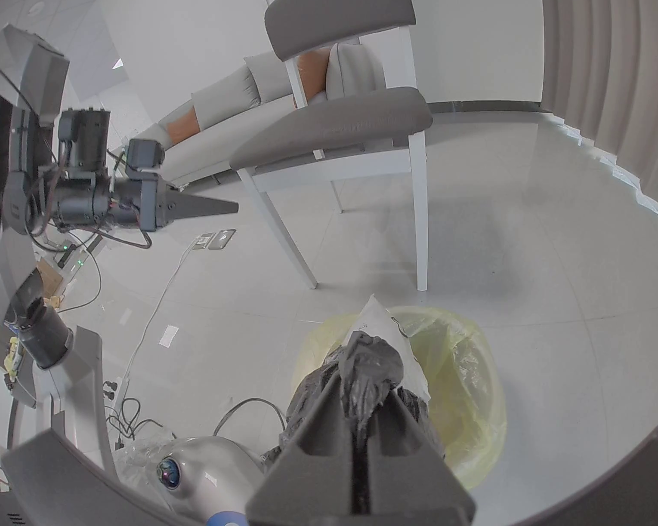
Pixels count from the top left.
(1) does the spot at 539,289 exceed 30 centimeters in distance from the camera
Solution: Yes.
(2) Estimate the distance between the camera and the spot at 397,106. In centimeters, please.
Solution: About 28.5 centimeters.
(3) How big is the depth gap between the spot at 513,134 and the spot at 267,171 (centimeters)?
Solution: About 54.7 centimeters.
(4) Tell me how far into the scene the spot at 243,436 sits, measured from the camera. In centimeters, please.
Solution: About 46.4 centimeters.
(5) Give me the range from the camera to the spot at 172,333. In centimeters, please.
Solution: About 78.9 centimeters.
